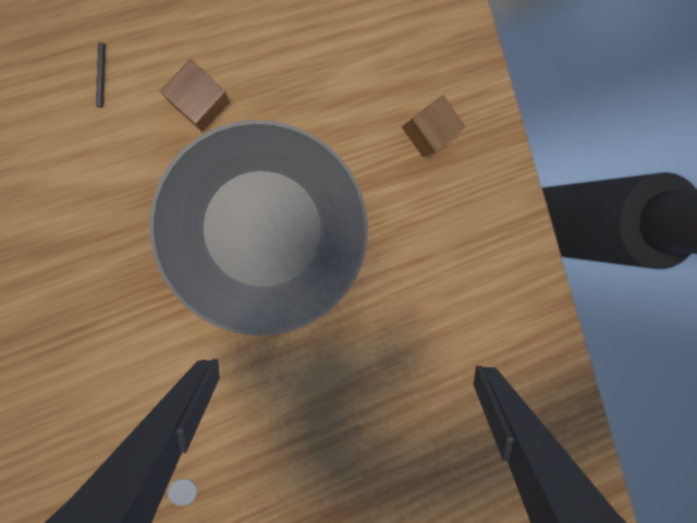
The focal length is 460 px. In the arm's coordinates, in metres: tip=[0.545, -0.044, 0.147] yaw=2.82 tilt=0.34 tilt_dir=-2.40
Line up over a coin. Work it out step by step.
Coin: pixel (182, 491)
Spot straight below the gripper: (299, 276)
Error right in the image: about -0.096 m
Error up in the image: about -0.184 m
Image right, in the arm's axes = (cos(yaw), sin(yaw)) = (cos(2.82), sin(2.82)) = (-0.949, 0.316)
Image up, in the arm's axes = (-sin(yaw), cos(yaw)) = (-0.316, -0.949)
Move = error right * image right + error up * image up = -0.096 * (-0.949, 0.316) + (-0.184) * (-0.316, -0.949) = (0.149, 0.144) m
Target = tip + move = (0.545, -0.044) + (0.149, 0.144) = (0.694, 0.100) m
Distance to move = sqrt(0.149^2 + 0.144^2) = 0.207 m
Lined up before the move (within 0.02 m)? 0.207 >= 0.02, so no
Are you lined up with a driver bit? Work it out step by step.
Driver bit: pixel (100, 75)
Spot straight below the gripper: (299, 276)
Error right in the image: about -0.152 m
Error up in the image: about 0.152 m
Image right, in the arm's axes = (cos(yaw), sin(yaw)) = (cos(2.82), sin(2.82)) = (-0.949, 0.316)
Image up, in the arm's axes = (-sin(yaw), cos(yaw)) = (-0.316, -0.949)
Move = error right * image right + error up * image up = -0.152 * (-0.949, 0.316) + 0.152 * (-0.316, -0.949) = (0.096, -0.192) m
Target = tip + move = (0.545, -0.044) + (0.096, -0.192) = (0.641, -0.236) m
Distance to move = sqrt(0.096^2 + (-0.192)^2) = 0.215 m
Lined up (within 0.02 m)? 0.215 >= 0.02, so no
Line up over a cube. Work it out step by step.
Cube: pixel (433, 126)
Spot straight below the gripper: (299, 276)
Error right in the image: about 0.102 m
Error up in the image: about 0.124 m
Image right, in the arm's axes = (cos(yaw), sin(yaw)) = (cos(2.82), sin(2.82)) = (-0.949, 0.316)
Image up, in the arm's axes = (-sin(yaw), cos(yaw)) = (-0.316, -0.949)
Move = error right * image right + error up * image up = 0.102 * (-0.949, 0.316) + 0.124 * (-0.316, -0.949) = (-0.136, -0.085) m
Target = tip + move = (0.545, -0.044) + (-0.136, -0.085) = (0.409, -0.129) m
Distance to move = sqrt((-0.136)^2 + (-0.085)^2) = 0.160 m
Lined up before the move (within 0.02 m)? 0.160 >= 0.02, so no
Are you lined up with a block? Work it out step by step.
Block: pixel (195, 95)
Spot straight below the gripper: (299, 276)
Error right in the image: about -0.079 m
Error up in the image: about 0.135 m
Image right, in the arm's axes = (cos(yaw), sin(yaw)) = (cos(2.82), sin(2.82)) = (-0.949, 0.316)
Image up, in the arm's axes = (-sin(yaw), cos(yaw)) = (-0.316, -0.949)
Move = error right * image right + error up * image up = -0.079 * (-0.949, 0.316) + 0.135 * (-0.316, -0.949) = (0.032, -0.153) m
Target = tip + move = (0.545, -0.044) + (0.032, -0.153) = (0.577, -0.197) m
Distance to move = sqrt(0.032^2 + (-0.153)^2) = 0.156 m
Lined up (within 0.02 m)? 0.156 >= 0.02, so no
